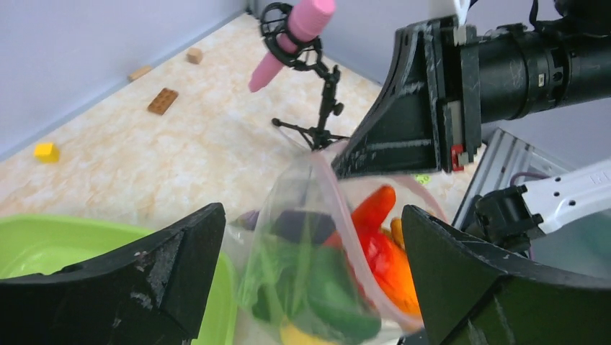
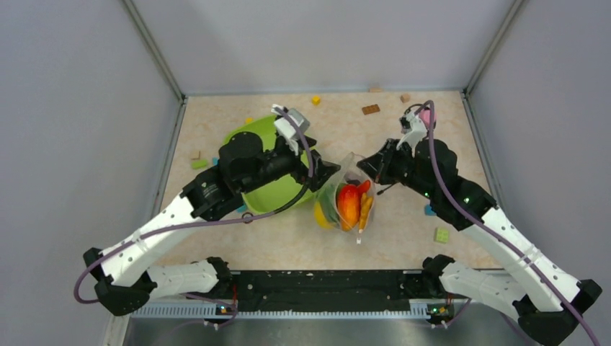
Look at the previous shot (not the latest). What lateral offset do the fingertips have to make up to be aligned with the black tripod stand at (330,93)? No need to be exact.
28 mm to the right
